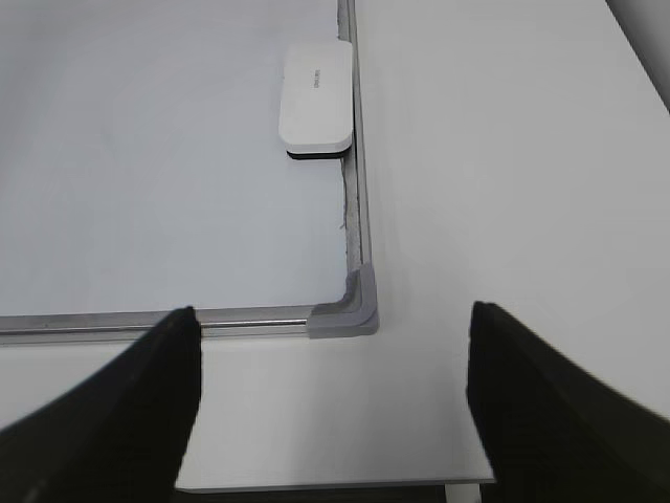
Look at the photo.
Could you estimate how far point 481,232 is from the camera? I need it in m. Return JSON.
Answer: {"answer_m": 0.392}
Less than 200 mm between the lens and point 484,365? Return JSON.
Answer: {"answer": true}
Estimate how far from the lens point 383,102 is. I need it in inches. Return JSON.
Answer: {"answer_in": 18.8}
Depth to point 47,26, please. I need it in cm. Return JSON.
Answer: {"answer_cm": 57.2}
